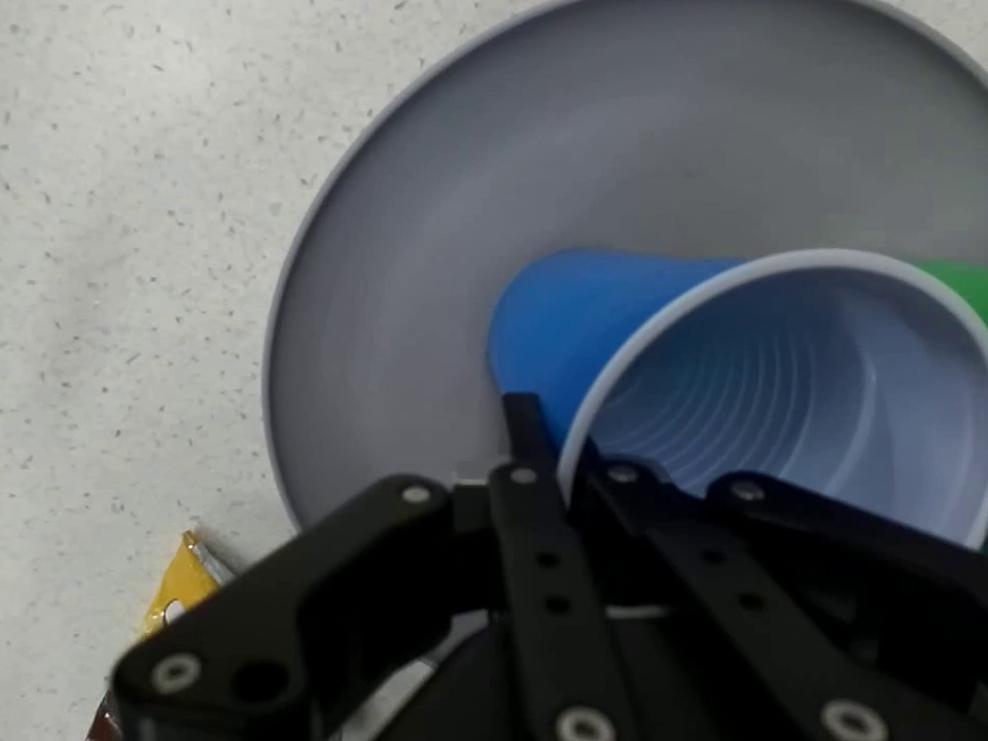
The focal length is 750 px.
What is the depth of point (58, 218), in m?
0.246
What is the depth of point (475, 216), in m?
0.241
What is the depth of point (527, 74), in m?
0.222
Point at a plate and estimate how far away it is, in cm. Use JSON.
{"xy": [381, 361], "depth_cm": 26.0}
